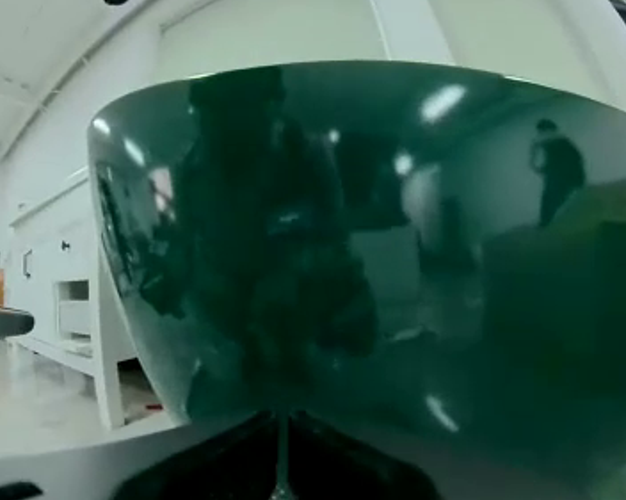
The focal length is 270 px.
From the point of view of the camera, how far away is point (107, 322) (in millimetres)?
595

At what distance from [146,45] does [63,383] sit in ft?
7.40

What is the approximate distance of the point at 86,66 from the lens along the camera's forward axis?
1.64 meters

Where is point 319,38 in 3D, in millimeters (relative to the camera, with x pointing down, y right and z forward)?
(-1172, 59, 1300)

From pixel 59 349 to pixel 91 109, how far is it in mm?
2007

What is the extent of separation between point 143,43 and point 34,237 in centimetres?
173.3

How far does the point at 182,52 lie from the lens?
158.7 centimetres

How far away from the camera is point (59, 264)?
26.76 inches

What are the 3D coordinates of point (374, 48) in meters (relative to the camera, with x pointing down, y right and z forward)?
(-1.025, 0.329, 1.212)

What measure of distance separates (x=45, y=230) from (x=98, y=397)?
69.0 cm

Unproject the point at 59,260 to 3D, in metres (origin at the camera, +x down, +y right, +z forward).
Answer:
(0.018, -0.855, 0.682)

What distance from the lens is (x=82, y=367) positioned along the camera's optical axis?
58.0 centimetres

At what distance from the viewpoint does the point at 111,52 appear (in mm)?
1590

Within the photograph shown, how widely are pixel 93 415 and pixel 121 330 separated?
306 mm

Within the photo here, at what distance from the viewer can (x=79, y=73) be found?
5.542 ft

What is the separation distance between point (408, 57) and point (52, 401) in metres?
1.94

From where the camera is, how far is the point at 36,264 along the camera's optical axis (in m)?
0.75

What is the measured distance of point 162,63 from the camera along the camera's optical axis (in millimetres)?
1517
